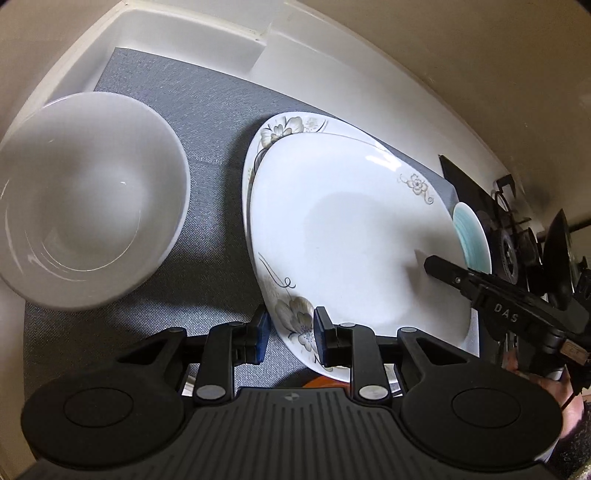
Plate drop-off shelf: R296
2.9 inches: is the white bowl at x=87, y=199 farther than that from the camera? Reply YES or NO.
YES
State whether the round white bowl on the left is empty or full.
The bowl is empty.
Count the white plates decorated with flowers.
There are two flower-decorated white plates.
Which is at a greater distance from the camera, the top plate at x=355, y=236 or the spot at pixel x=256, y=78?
My answer is the spot at pixel x=256, y=78.
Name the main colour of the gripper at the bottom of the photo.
Black
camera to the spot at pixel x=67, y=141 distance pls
4.4 inches.
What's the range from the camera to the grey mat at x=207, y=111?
Its depth is about 8.1 inches.
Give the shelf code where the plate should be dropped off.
The plate's drop-off shelf is R296.
